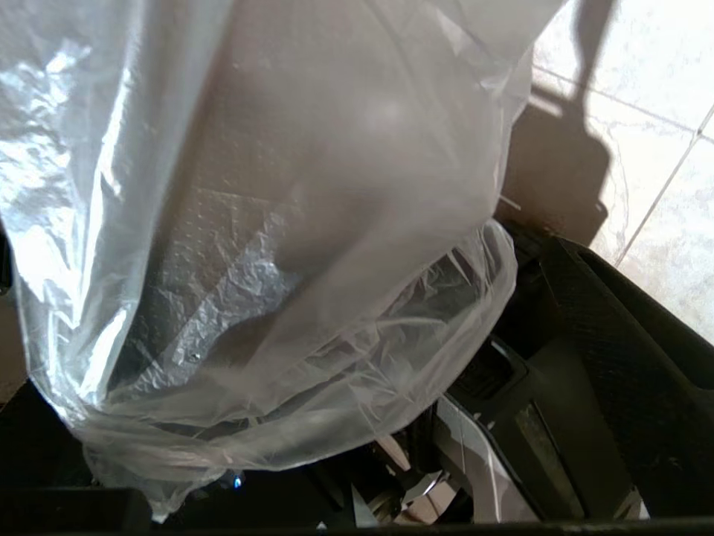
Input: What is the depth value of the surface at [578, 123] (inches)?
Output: around 18.7 inches
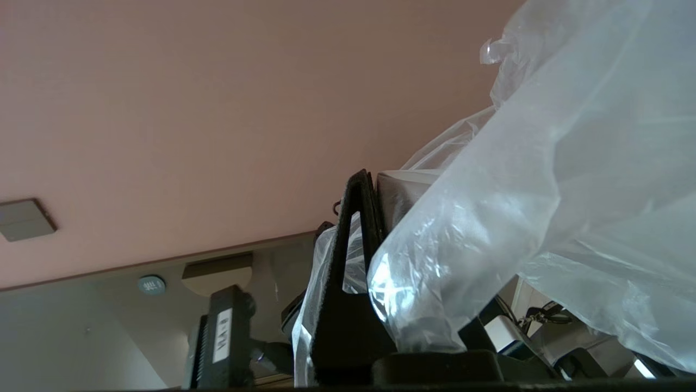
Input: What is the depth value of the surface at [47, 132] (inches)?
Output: around 24.9 inches
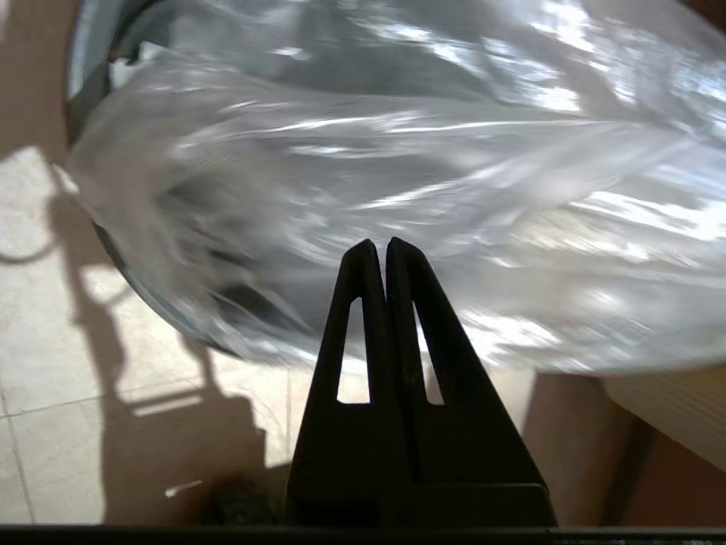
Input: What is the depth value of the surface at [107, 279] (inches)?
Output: around 18.9 inches
